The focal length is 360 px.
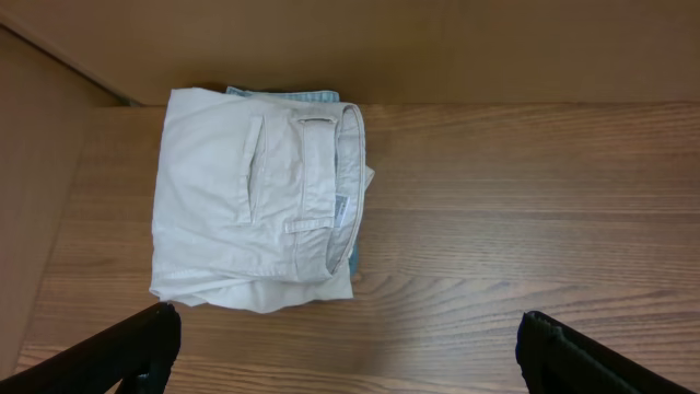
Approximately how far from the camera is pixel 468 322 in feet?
1.44

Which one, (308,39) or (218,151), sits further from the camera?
(218,151)

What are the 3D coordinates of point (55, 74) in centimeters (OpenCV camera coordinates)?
(-43.7, -18.2, 51.8)

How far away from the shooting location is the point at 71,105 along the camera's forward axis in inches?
21.68

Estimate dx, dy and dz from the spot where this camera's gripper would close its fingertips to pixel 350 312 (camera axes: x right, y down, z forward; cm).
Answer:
(-0.1, 11.3, 36.1)

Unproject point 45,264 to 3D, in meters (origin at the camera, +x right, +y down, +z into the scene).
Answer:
(-0.455, 0.098, 0.522)

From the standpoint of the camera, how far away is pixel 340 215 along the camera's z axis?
396mm

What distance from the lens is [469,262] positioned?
459 mm

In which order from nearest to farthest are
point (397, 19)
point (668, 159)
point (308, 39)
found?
point (397, 19), point (308, 39), point (668, 159)

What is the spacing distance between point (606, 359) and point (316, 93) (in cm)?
45.9

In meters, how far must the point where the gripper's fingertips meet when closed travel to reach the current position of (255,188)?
0.35

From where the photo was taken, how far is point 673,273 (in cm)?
42.8

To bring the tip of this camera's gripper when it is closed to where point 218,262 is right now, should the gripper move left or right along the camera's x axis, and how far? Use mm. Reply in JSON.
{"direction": "left", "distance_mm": 151}

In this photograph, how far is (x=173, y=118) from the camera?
0.46m

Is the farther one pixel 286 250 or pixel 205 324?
pixel 205 324

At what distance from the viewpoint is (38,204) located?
50.9cm

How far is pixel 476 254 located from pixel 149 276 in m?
0.45

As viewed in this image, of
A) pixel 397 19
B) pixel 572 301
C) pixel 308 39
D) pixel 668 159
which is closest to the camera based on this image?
pixel 397 19

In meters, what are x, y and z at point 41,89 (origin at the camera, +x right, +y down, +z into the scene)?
(-0.442, -0.155, 0.500)

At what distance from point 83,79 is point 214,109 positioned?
0.980 ft

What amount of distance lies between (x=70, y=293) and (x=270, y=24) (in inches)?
18.58

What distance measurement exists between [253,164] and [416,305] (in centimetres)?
27.0

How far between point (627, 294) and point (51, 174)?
80.4 centimetres

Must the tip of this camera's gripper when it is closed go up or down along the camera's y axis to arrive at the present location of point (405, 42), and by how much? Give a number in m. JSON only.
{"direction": "up", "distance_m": 0.205}

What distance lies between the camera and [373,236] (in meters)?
0.48

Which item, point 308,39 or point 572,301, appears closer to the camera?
point 308,39

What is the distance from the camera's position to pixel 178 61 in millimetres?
450
